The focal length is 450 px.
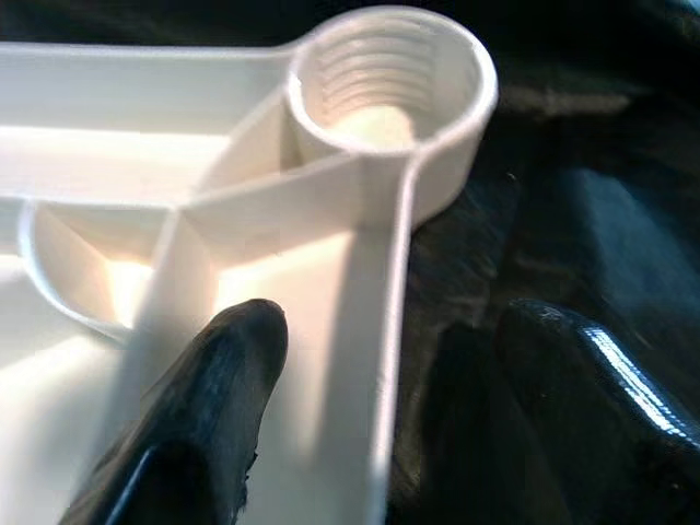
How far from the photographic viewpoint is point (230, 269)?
0.455 feet

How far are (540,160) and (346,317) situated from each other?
86 millimetres

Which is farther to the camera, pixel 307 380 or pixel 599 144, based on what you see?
pixel 599 144

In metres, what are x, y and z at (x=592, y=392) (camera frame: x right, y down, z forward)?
(0.037, 0.020, 0.067)

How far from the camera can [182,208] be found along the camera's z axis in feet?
0.39

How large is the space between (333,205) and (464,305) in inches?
1.79

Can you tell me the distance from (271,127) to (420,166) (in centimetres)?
5.5

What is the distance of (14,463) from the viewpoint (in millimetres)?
112

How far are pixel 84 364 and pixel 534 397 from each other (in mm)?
118

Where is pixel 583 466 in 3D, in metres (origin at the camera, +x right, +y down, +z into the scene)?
(0.035, 0.032, 0.067)

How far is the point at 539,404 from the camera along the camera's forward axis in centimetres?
7.9

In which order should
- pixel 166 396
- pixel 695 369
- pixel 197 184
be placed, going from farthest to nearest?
pixel 197 184
pixel 695 369
pixel 166 396

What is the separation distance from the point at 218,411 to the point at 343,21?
12.1 cm

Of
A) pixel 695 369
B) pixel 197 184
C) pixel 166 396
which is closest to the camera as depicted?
pixel 166 396

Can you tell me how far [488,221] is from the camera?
0.444ft

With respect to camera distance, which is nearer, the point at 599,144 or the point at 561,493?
the point at 561,493

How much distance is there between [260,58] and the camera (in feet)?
0.45

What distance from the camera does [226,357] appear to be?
72 millimetres

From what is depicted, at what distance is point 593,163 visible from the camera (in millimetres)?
144

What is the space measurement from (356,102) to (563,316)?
0.10 metres

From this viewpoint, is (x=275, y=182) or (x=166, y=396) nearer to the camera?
(x=166, y=396)

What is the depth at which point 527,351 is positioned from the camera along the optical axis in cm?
8.6

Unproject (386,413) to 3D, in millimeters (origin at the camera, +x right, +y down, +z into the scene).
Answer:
(5, 23, 67)
